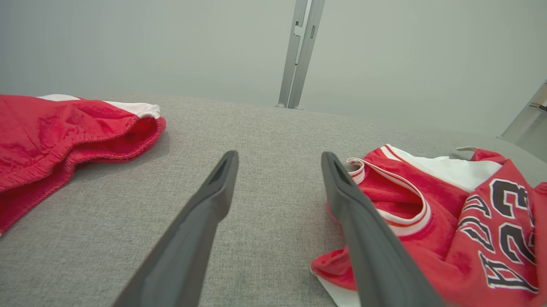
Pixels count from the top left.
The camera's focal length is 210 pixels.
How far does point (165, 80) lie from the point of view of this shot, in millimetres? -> about 669 mm
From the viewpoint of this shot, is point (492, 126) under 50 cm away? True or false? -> false
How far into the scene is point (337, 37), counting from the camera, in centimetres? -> about 62.9 cm
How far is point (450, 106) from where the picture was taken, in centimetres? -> about 78.2 cm
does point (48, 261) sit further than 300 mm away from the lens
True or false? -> false
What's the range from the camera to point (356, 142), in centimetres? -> about 34.1 cm
